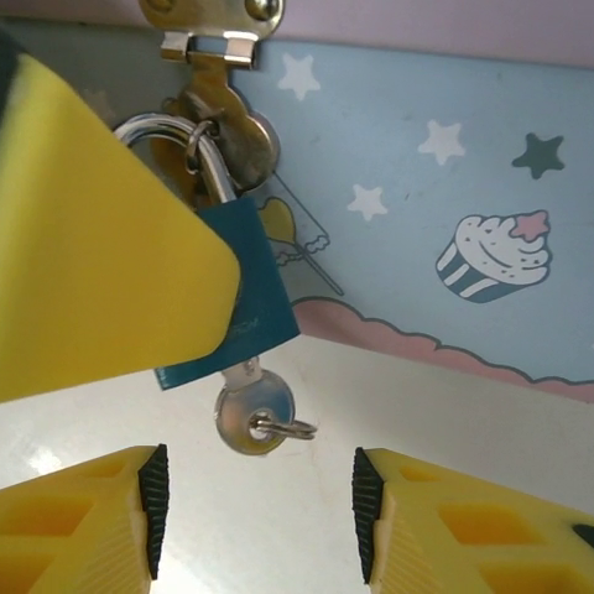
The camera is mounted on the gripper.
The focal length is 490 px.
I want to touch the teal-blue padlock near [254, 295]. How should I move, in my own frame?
The fingertips need to go 0.0 inches left, 1.5 inches up and 0.0 inches forward.

